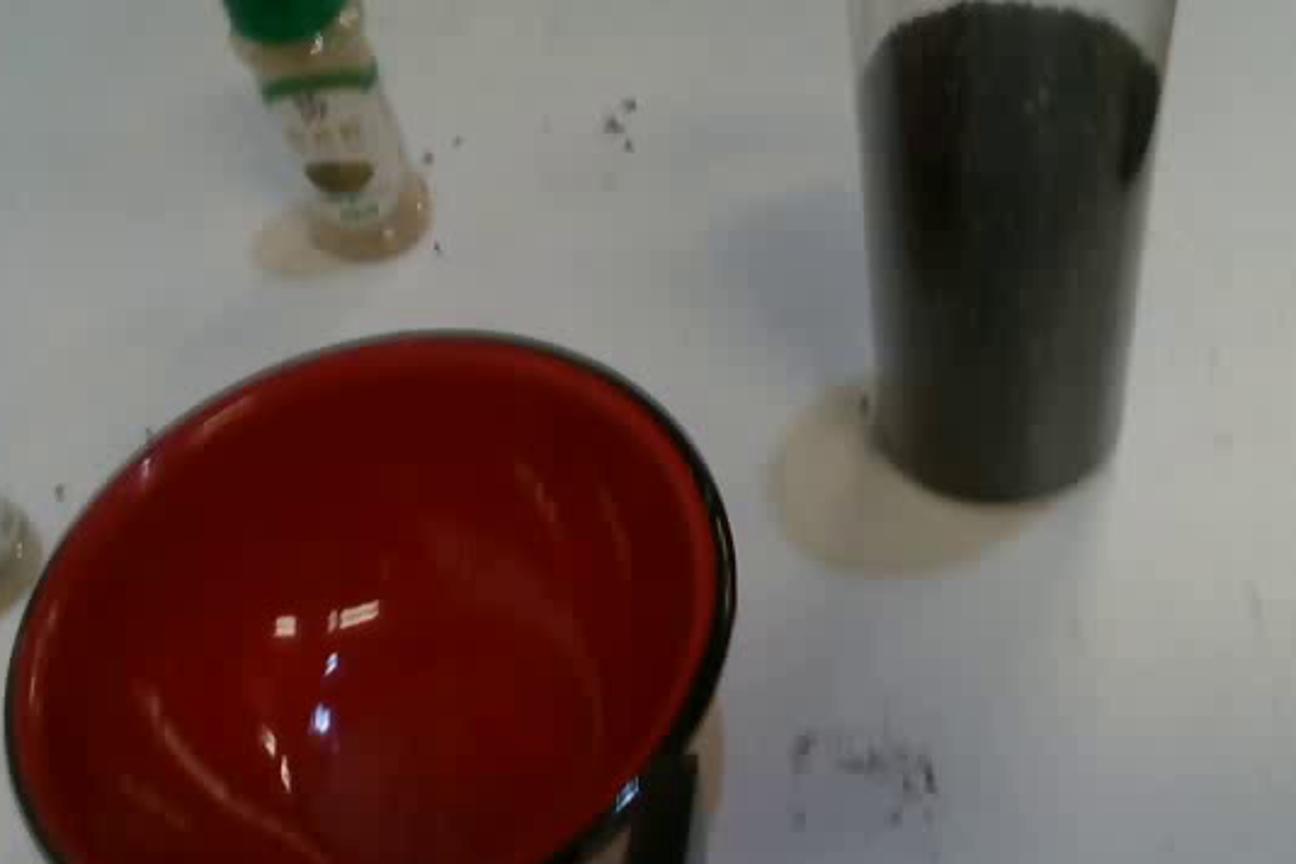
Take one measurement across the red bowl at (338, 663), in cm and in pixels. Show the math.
Actual size ~ 15.4 cm
Edges: (6, 747), (732, 541)
Size in the image = sqrt((732 - 6)**2 + (747 - 541)**2) = 755 px
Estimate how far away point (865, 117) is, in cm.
30.8
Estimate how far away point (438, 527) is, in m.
0.376
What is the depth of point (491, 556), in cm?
37.4
